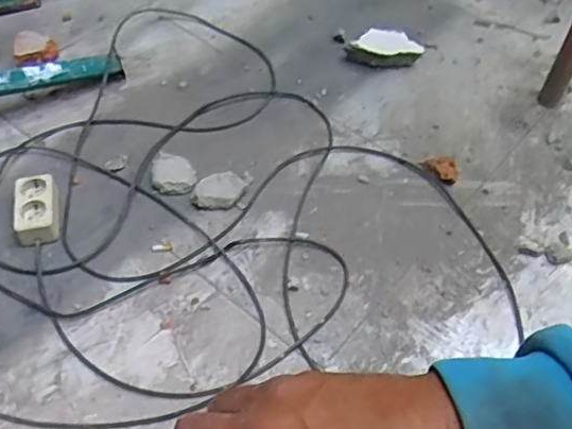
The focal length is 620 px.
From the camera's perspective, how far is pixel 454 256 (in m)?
0.956

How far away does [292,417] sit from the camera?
269mm

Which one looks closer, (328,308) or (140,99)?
(328,308)

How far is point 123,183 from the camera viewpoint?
100.6cm

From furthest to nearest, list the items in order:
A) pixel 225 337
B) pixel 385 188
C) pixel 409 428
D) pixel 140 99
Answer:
pixel 140 99
pixel 385 188
pixel 225 337
pixel 409 428

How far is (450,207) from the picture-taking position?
1.011 meters

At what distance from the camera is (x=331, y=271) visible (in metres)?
0.922

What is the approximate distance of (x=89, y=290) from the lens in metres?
0.887

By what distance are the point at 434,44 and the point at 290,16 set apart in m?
0.311

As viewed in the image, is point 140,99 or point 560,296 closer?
point 560,296

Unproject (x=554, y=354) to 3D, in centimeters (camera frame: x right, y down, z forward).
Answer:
(11.9, 6.2, 27.1)

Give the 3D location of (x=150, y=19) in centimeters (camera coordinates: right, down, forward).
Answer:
(-28.2, -40.5, 129.4)

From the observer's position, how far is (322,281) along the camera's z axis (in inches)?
35.90

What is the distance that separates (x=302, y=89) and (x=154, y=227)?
0.416 meters

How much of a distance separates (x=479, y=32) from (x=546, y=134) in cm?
31.3

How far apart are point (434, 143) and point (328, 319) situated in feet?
1.369

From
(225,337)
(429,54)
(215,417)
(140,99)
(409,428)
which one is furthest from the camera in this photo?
(429,54)

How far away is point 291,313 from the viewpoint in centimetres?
87.8

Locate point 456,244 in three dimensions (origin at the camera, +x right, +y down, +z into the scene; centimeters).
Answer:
(26.9, 4.8, 96.9)

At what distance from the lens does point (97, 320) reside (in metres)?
0.862

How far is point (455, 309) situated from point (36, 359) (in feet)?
1.909

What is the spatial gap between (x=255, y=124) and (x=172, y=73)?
0.213m

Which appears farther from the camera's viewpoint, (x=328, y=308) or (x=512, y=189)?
(x=512, y=189)
